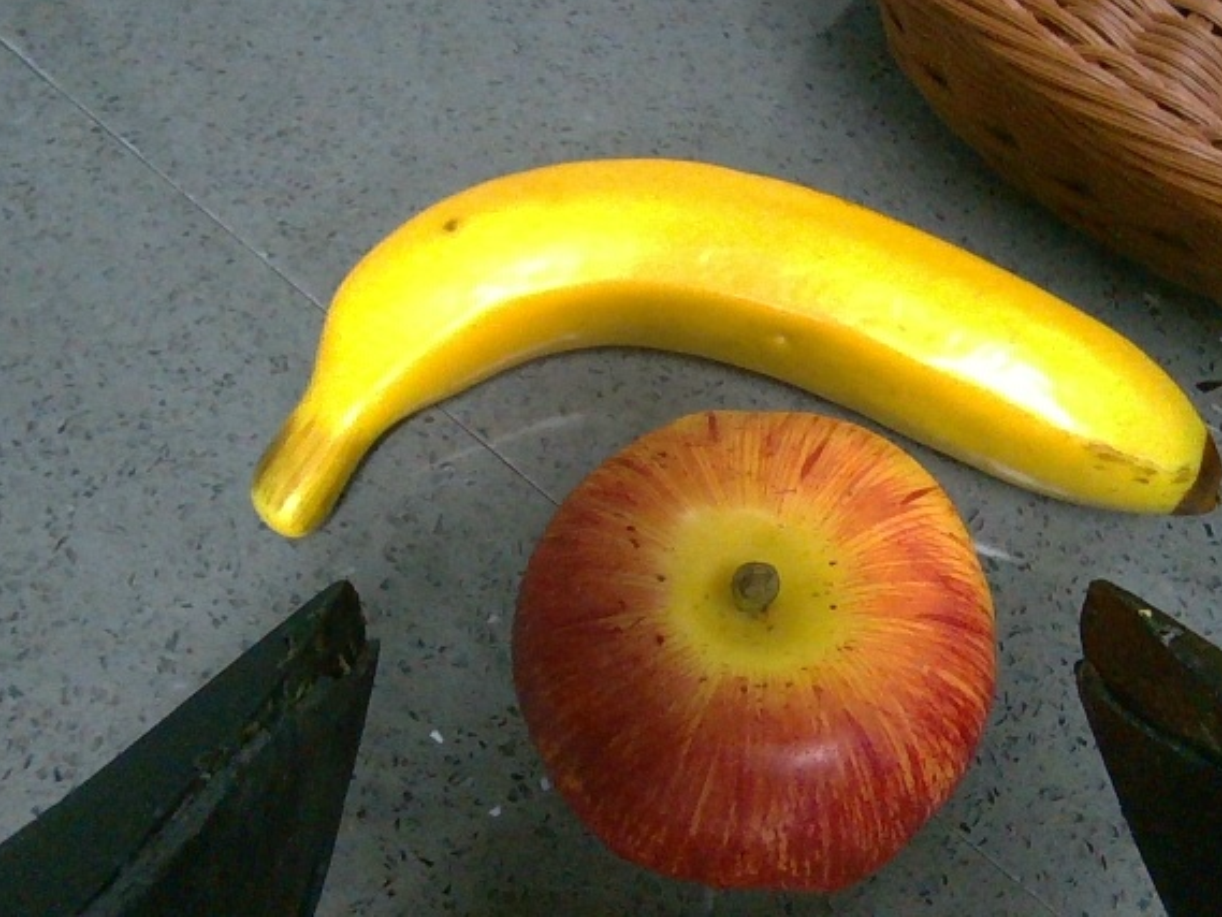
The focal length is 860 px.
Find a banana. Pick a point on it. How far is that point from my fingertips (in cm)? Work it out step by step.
Where the fingertips would meet: at (706, 595), depth: about 10.2 cm
Banana: at (761, 329), depth: about 17.6 cm
Forward = object depth - fingertip depth = 17.6 - 10.2 = 7.4 cm
Right of the fingertips: about 1.8 cm
Down from the fingertips: about -3.9 cm
Distance = sqrt(forward^2 + right^2 + down^2) = sqrt(7.4^2 + 1.8^2 + (-3.9)^2) = 8.6 cm
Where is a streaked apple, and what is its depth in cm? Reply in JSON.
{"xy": [752, 649], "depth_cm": 10.3}
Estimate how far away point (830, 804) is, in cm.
9.7
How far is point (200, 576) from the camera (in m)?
0.180
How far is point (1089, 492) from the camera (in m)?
0.172
